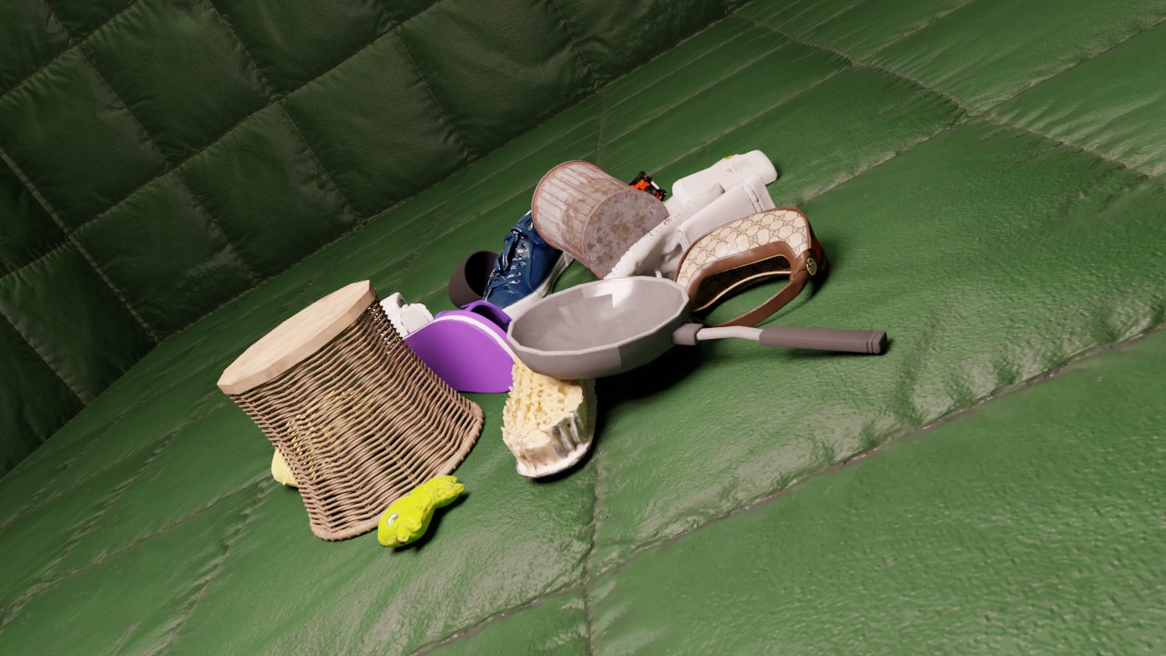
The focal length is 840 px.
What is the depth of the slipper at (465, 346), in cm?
105.6
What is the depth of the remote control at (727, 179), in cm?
114.0
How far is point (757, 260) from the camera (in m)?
0.810
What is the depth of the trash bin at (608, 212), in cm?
112.2
